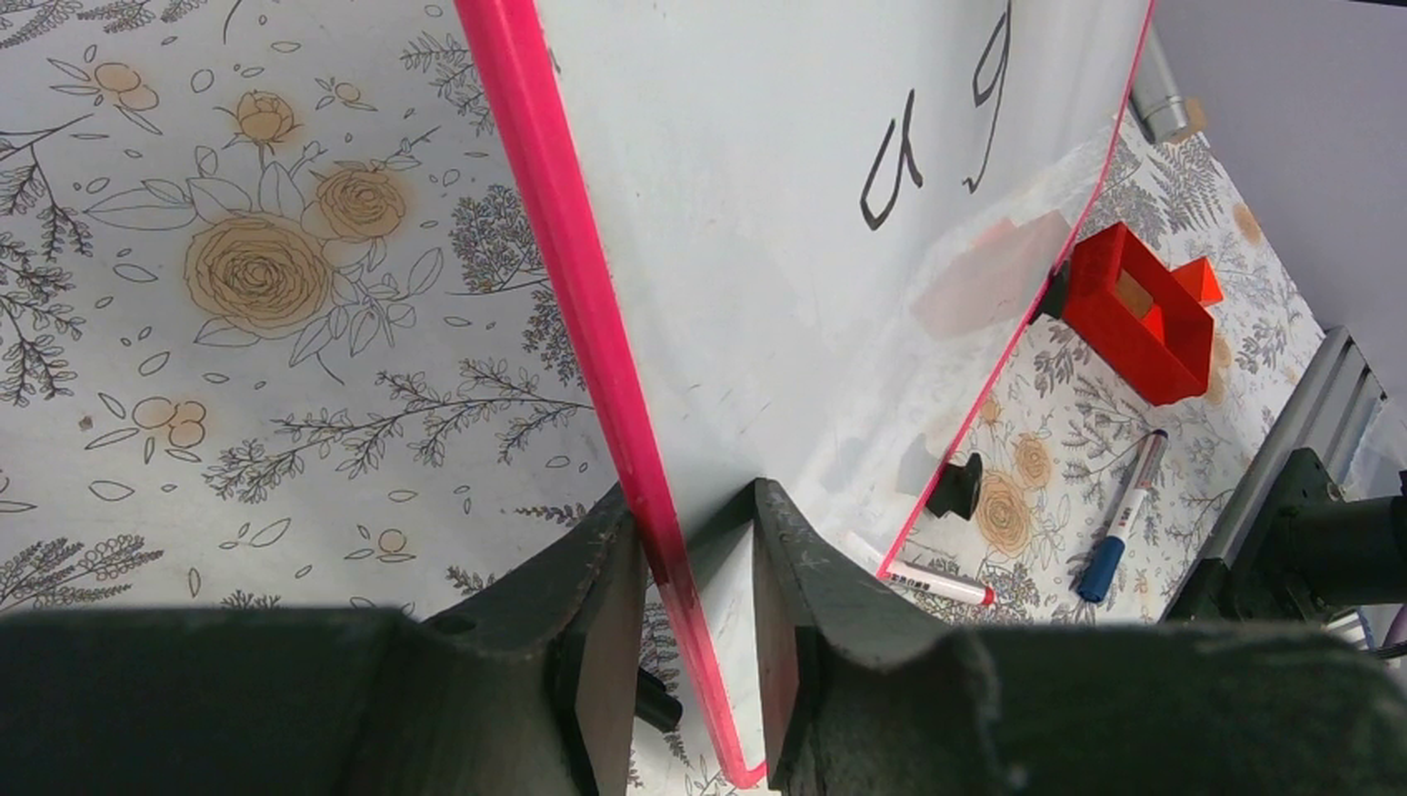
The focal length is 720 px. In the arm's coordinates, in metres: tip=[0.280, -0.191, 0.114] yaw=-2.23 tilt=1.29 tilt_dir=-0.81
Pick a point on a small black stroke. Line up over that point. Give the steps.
Small black stroke: pixel (906, 145)
Spot straight below the gripper: (696, 495)
Gap right in the image ~ 0.027 m
Gap up in the image ~ 0.070 m
Image right, in the arm's axes = (cos(yaw), sin(yaw)) = (cos(-2.23), sin(-2.23)) = (-0.612, -0.790)
Image up, in the arm's axes = (-sin(yaw), cos(yaw)) = (0.790, -0.612)
Move = gap right * image right + gap up * image up = 0.027 * (-0.612, -0.790) + 0.070 * (0.790, -0.612) = (0.039, -0.064) m
Target = tip + move = (0.280, -0.191) + (0.039, -0.064) = (0.319, -0.255) m
Distance to move = sqrt(0.039**2 + (-0.064)**2) = 0.075 m
Lined up to begin with (within 0.02 m)? 0.075 >= 0.02, so no
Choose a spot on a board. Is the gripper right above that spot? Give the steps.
Board: pixel (808, 173)
Spot straight below the gripper: (696, 495)
Gap right in the image ~ -0.006 m (as if seen from straight overhead; perspective puts the point's pixel right of the landing spot)
Gap up in the image ~ 0.044 m
Image right, in the arm's axes = (cos(yaw), sin(yaw)) = (cos(-2.23), sin(-2.23)) = (-0.612, -0.790)
Image up, in the arm's axes = (-sin(yaw), cos(yaw)) = (0.790, -0.612)
Move = gap right * image right + gap up * image up = -0.006 * (-0.612, -0.790) + 0.044 * (0.790, -0.612) = (0.038, -0.022) m
Target = tip + move = (0.280, -0.191) + (0.038, -0.022) = (0.318, -0.213) m
Distance to move = sqrt(0.038**2 + (-0.022)**2) = 0.044 m
Lined up (within 0.02 m)? 0.044 >= 0.02, so no
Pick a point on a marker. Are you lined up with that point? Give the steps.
Marker: pixel (1100, 567)
Spot straight below the gripper: (696, 495)
Gap right in the image ~ 0.287 m
Gap up in the image ~ 0.021 m (as if seen from straight overhead; perspective puts the point's pixel below the landing spot)
Image right, in the arm's axes = (cos(yaw), sin(yaw)) = (cos(-2.23), sin(-2.23)) = (-0.612, -0.790)
Image up, in the arm's axes = (-sin(yaw), cos(yaw)) = (0.790, -0.612)
Move = gap right * image right + gap up * image up = 0.287 * (-0.612, -0.790) + 0.021 * (0.790, -0.612) = (-0.159, -0.240) m
Target = tip + move = (0.280, -0.191) + (-0.159, -0.240) = (0.121, -0.431) m
Distance to move = sqrt((-0.159)**2 + (-0.240)**2) = 0.288 m
Lined up (within 0.02 m)? 0.288 >= 0.02, so no
